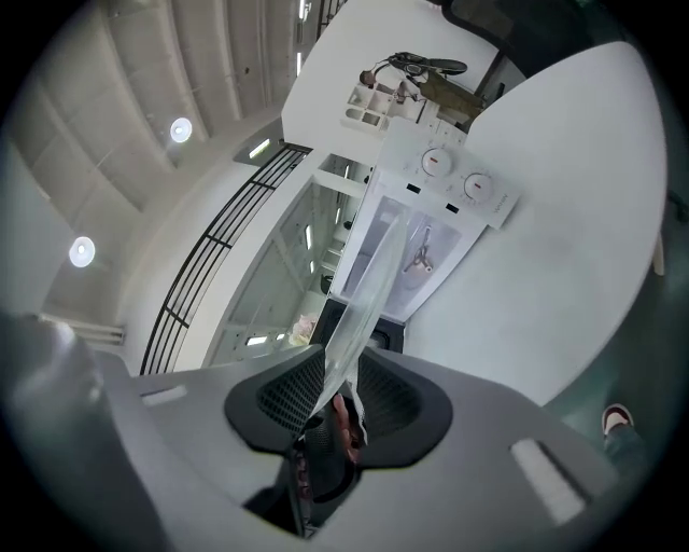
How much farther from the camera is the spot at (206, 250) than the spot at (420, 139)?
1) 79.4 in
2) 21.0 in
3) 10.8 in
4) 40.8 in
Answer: 1
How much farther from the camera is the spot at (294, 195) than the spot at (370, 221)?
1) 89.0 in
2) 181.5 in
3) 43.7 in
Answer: 1
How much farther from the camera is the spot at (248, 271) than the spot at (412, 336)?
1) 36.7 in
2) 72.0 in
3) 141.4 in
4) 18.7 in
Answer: 2
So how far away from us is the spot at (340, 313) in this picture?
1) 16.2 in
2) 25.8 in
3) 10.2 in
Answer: 1
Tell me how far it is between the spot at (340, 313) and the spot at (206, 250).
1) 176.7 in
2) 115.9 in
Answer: 2
